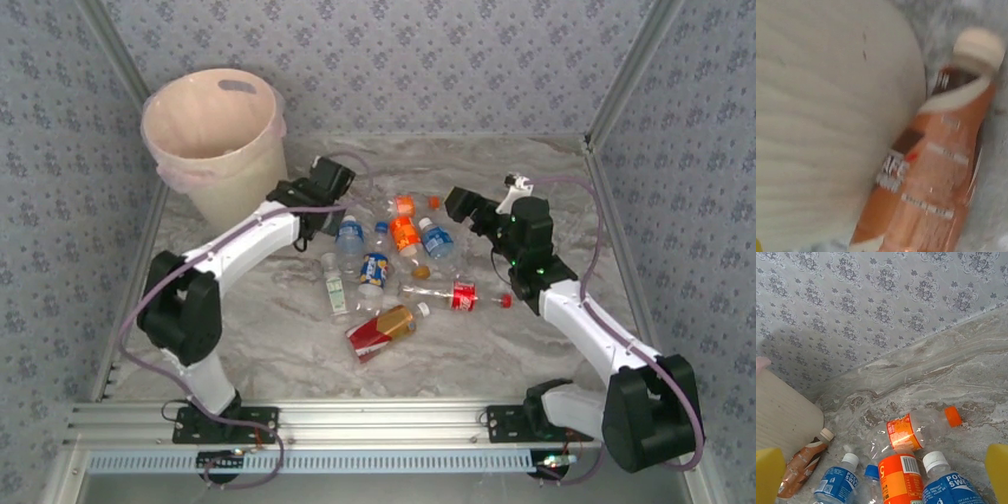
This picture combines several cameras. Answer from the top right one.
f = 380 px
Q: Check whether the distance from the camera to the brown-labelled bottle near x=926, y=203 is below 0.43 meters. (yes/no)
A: yes
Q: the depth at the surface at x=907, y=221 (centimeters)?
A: 20.8 centimeters
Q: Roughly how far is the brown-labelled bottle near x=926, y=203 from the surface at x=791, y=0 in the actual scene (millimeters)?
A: 120 millimeters
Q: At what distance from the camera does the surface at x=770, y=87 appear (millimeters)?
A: 156 millimeters
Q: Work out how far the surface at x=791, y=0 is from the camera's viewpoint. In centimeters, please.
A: 16.4 centimeters
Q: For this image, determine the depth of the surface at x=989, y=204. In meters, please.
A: 0.237 meters
